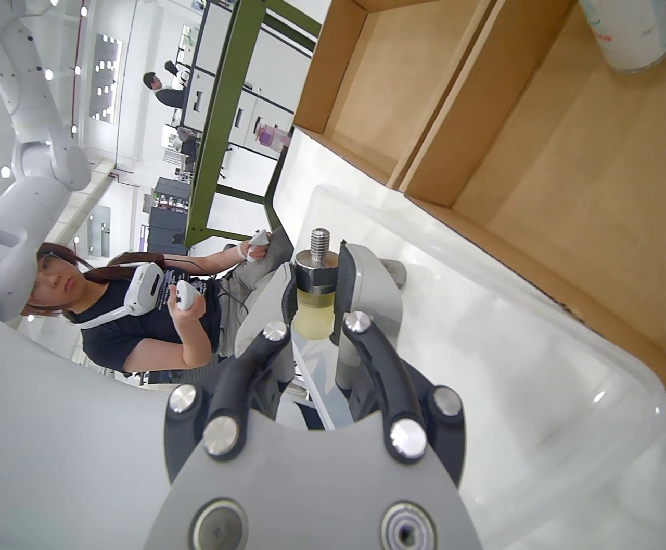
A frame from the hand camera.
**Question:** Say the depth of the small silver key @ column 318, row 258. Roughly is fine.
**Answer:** I can't tell, because I don't see any small silver key.

**Question:** Would the spot at pixel column 135, row 361 be farther from the viewpoint than the bolt @ column 315, row 308?
**Answer:** Yes

**Question:** At which pixel can you see a cardboard box, and how far away, in inches?
**Answer:** column 396, row 94, 12 in

**Question:** Depth to the spot at pixel column 114, row 109, please. Roughly is fine.
**Answer:** Around 196 in

**Question:** how far is the spot at pixel column 168, row 135 from the spot at pixel column 176, row 21 in real life
Roughly is fine.
**Answer:** Around 83 in

**Question:** Find any tray. Give the pixel, then the depth in inches.
**Answer:** column 493, row 322, 8 in

